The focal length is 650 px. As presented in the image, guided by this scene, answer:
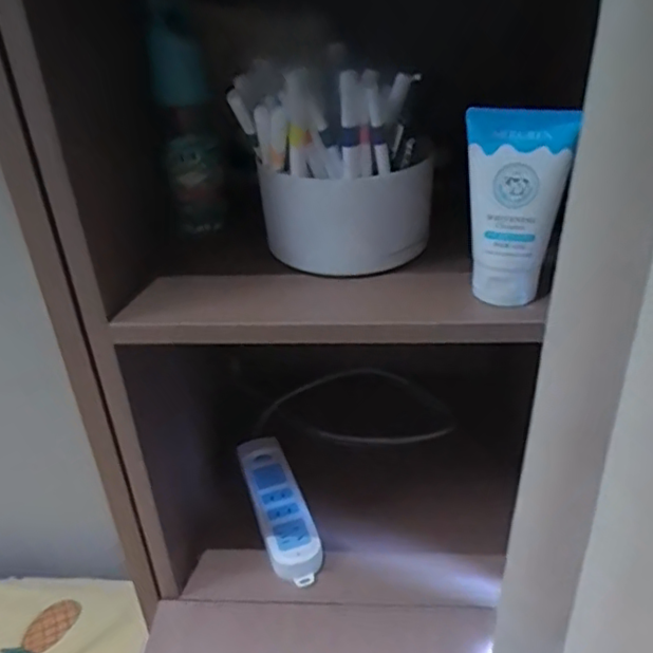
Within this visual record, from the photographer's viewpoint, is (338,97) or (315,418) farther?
(315,418)

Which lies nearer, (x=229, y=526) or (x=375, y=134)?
(x=375, y=134)

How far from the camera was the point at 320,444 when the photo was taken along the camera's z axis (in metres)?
0.808

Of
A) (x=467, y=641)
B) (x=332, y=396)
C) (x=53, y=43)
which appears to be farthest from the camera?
(x=332, y=396)

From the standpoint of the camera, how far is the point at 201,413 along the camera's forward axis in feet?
2.368

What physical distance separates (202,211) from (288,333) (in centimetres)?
19.5

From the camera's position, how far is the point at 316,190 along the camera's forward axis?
0.502 metres

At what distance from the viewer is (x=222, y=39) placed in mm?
602

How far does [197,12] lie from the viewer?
0.547 meters

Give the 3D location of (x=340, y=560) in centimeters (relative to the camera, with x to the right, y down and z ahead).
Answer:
(1.5, 24.4, 68.0)

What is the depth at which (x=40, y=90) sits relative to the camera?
0.427 m

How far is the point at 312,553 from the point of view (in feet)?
2.177

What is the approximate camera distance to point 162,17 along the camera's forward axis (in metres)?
0.515

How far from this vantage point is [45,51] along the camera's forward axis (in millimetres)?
419

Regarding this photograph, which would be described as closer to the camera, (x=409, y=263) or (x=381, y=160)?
(x=381, y=160)

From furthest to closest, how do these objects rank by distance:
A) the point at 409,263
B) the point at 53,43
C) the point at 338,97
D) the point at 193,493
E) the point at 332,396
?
the point at 332,396 > the point at 193,493 > the point at 409,263 > the point at 338,97 > the point at 53,43

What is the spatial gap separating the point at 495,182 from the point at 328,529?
0.430 m

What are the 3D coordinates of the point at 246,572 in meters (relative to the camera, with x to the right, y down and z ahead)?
(-0.081, 0.248, 0.659)

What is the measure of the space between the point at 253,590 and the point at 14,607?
64.5 cm

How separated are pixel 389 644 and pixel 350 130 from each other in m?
0.456

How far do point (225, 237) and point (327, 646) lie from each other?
399 mm

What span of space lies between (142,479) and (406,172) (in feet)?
1.206

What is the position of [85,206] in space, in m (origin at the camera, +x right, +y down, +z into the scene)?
(-0.253, -0.125, 0.683)
